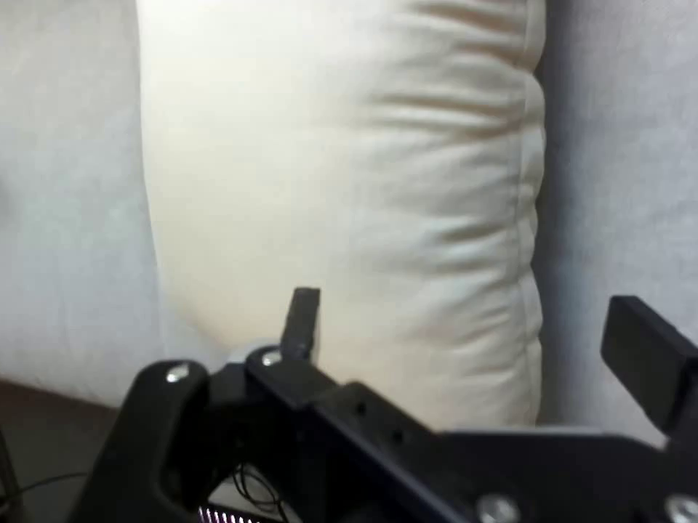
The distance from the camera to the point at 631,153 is 9.5 in.
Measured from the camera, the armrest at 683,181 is 9.4 in away.
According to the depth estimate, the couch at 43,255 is 21.3 in from the camera.
